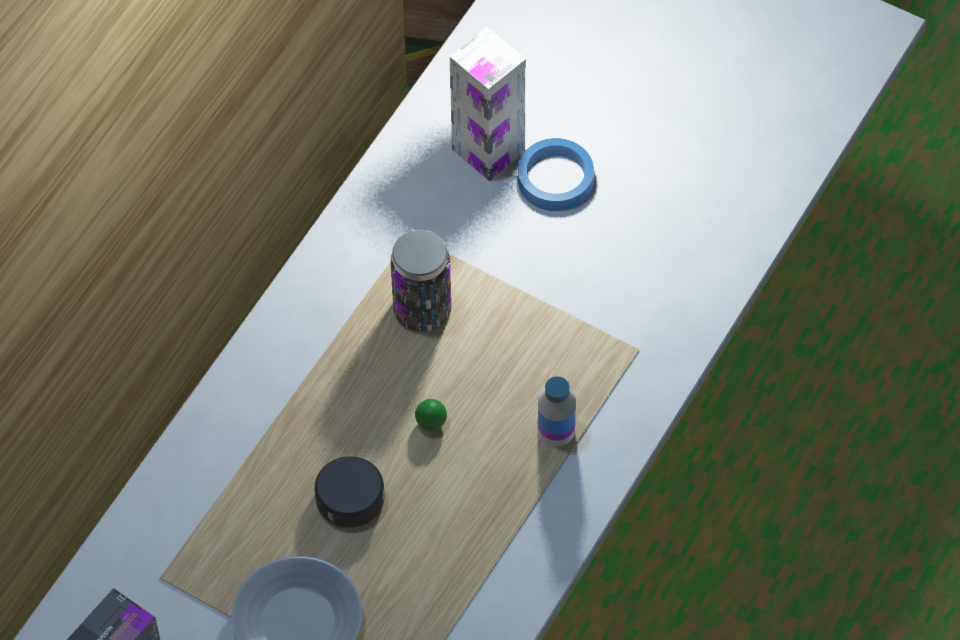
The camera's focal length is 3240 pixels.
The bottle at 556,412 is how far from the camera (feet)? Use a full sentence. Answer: The estimated depth of the bottle at 556,412 from the camera is 13.0 feet.
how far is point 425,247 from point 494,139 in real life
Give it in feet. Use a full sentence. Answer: The real-world distance between point 494,139 and point 425,247 is approximately 0.7 feet.
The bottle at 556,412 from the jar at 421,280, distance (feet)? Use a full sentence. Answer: In the real scene, the bottle at 556,412 and the jar at 421,280 are separated by 0.8 feet, point to point.
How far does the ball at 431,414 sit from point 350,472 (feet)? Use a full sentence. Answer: The vector from point 350,472 to the ball at 431,414 has a length of 0.4 feet.
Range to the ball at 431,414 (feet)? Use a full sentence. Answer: Looking through the camera, the ball at 431,414 is about 13.1 feet away.
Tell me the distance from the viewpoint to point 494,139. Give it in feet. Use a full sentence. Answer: The z-distance from the camera to point 494,139 is 13.6 feet.
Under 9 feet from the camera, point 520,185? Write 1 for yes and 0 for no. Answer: 0
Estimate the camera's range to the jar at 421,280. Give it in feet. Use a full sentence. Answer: The jar at 421,280 is at a depth of 13.1 feet.
